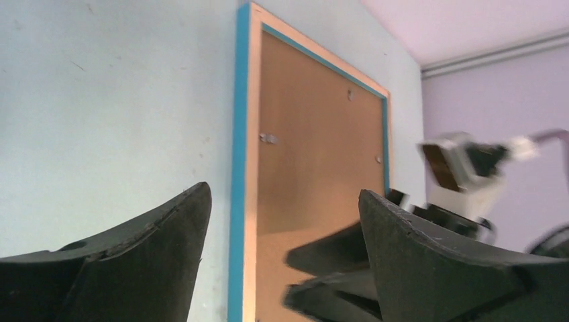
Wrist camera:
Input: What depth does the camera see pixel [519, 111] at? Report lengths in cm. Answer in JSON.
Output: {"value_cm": 64}
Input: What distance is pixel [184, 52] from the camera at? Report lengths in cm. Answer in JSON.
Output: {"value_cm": 24}
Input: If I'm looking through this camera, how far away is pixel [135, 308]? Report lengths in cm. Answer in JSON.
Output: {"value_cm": 8}
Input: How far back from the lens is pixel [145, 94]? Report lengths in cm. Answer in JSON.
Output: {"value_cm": 21}
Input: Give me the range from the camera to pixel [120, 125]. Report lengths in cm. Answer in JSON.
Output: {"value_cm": 20}
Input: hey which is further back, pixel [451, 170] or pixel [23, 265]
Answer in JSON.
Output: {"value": "pixel [451, 170]"}
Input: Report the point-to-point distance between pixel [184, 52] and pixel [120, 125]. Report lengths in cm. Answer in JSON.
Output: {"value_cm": 8}
